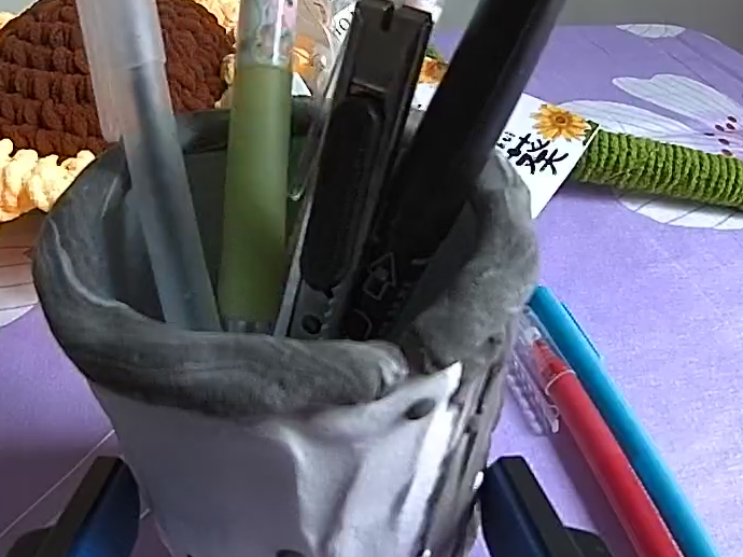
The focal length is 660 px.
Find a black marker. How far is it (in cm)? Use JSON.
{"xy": [503, 43], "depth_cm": 8.4}
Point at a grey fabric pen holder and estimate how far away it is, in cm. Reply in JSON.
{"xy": [305, 481], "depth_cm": 7.7}
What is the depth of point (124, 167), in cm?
10.0
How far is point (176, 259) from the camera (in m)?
0.106
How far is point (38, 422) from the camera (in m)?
0.190
